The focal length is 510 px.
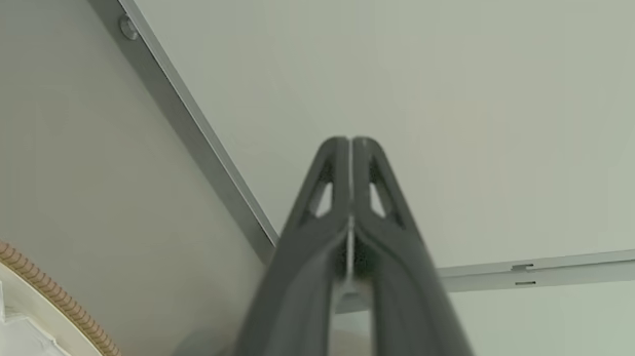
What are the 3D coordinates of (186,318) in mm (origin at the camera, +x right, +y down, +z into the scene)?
(-194, 209, 781)

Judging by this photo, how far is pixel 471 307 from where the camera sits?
96.3cm

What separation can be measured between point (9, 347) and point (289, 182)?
45.6 centimetres

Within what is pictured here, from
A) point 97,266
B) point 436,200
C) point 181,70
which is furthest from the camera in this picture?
point 436,200

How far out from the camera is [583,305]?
905 millimetres

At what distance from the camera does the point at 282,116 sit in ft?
2.390

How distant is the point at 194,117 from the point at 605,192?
62.1 cm

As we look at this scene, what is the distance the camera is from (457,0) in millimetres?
561

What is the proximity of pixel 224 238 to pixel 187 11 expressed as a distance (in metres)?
0.414

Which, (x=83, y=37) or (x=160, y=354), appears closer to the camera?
(x=83, y=37)

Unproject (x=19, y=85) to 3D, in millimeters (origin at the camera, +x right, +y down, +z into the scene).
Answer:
(-338, -106, 567)

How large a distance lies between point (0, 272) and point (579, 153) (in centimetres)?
68.0

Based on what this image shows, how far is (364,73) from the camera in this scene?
2.145ft

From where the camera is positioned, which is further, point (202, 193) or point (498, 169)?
point (202, 193)

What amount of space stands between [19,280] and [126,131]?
1.151ft

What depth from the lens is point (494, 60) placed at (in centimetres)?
60.6

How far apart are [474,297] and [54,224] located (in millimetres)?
711

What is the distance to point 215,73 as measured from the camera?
0.697m

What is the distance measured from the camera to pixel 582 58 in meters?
0.581

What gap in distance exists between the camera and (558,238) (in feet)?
2.640

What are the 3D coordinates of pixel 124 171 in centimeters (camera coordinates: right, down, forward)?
(-26.4, -1.0, 70.2)

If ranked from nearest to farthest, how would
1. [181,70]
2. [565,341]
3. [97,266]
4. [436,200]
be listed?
[97,266] → [181,70] → [436,200] → [565,341]
